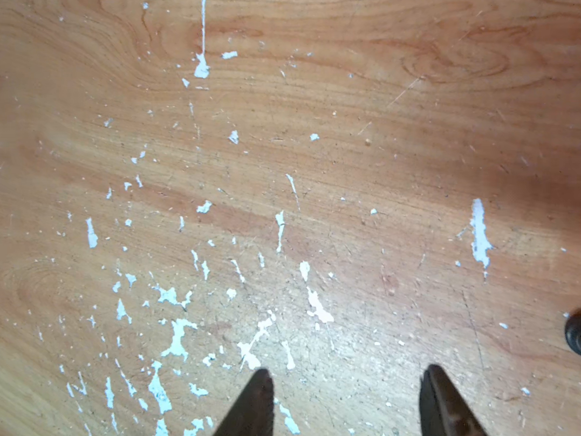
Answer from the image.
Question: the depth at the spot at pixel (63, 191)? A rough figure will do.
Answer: Maybe 29 centimetres.

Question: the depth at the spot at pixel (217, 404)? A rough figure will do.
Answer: Maybe 24 centimetres.

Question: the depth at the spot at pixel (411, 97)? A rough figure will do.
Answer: Maybe 16 centimetres.

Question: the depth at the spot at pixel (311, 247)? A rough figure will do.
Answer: Maybe 20 centimetres.

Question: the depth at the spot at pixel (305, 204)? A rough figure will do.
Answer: Maybe 20 centimetres.

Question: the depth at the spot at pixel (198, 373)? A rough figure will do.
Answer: Maybe 25 centimetres.

